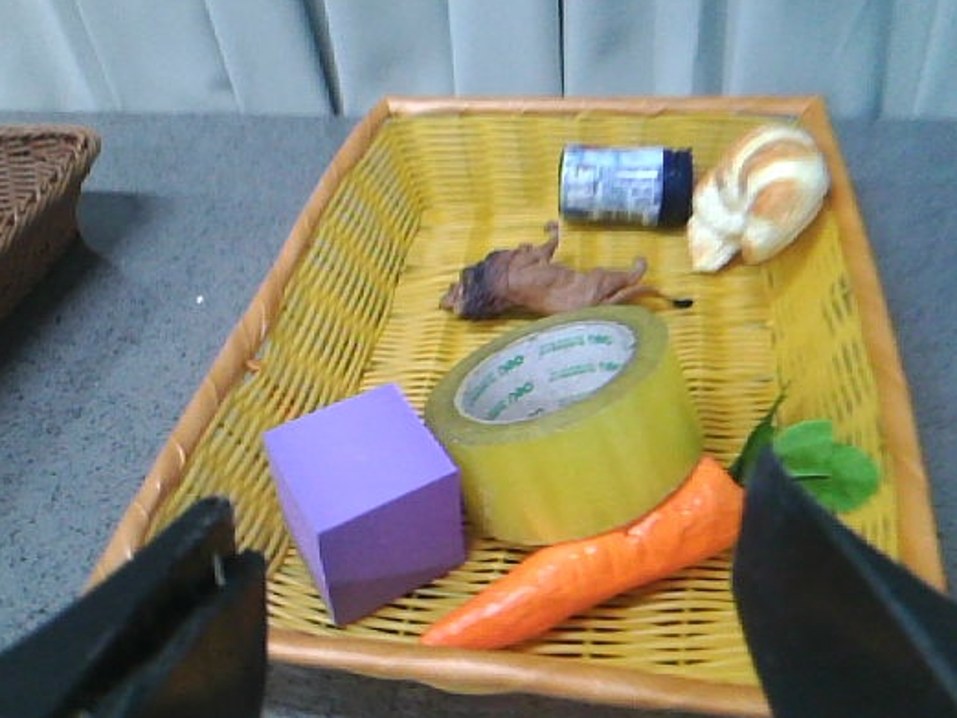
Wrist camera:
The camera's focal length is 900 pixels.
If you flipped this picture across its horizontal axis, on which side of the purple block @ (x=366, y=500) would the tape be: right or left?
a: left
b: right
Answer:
b
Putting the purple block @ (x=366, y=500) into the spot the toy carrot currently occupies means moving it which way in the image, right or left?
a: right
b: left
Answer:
a
